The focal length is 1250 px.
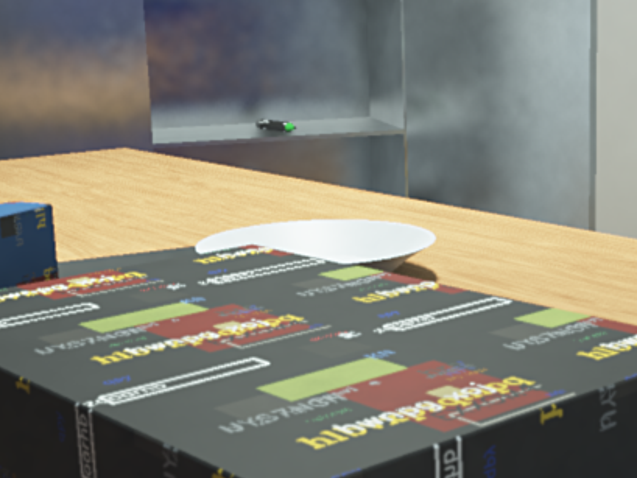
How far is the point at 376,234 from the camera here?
90.7 centimetres

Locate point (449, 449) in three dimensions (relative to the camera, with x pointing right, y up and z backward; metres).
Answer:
(0.038, -0.060, -0.357)

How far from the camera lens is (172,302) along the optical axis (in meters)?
0.540

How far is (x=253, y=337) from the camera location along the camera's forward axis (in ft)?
1.570

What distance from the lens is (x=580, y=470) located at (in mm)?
396

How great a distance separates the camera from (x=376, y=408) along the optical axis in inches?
15.26

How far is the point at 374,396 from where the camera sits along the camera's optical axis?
1.313ft

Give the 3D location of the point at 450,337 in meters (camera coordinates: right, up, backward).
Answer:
(0.050, -0.037, -0.466)

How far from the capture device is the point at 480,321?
48.7 centimetres

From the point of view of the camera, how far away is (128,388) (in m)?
0.420

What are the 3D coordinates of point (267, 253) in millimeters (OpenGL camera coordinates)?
(-26, -7, -641)

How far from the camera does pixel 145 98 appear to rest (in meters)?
2.013
